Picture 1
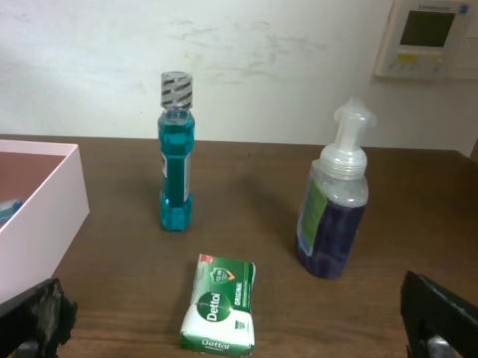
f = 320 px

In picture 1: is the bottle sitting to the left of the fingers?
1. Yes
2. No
2
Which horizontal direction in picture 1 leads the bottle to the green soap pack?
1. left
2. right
1
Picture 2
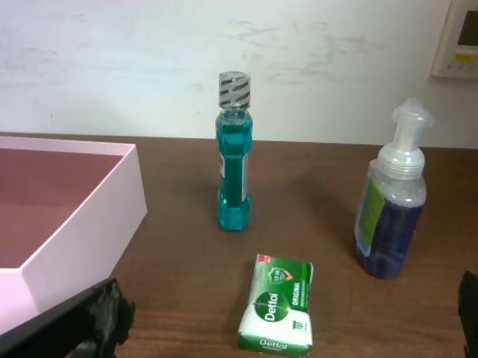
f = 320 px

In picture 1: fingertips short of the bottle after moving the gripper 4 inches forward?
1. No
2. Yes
2
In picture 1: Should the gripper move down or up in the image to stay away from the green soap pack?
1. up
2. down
1
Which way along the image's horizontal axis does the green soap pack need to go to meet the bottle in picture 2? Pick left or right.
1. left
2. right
2
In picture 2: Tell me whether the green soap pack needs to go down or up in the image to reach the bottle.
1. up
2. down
1
